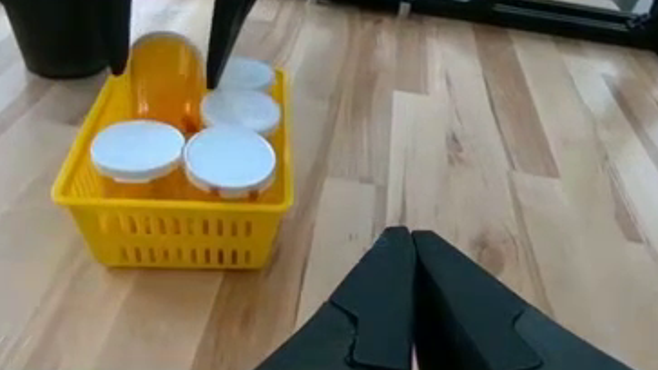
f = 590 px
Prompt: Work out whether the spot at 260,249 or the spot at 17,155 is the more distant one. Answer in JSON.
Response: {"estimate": "spot at 17,155"}

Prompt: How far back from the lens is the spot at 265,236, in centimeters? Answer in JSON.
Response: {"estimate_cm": 30.7}

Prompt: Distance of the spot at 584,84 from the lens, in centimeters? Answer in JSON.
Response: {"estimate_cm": 57.6}

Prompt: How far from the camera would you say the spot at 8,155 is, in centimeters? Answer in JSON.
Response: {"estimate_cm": 39.3}

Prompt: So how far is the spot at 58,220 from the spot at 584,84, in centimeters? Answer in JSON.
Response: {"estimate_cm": 48.8}

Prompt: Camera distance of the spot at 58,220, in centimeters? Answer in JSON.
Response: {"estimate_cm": 34.9}

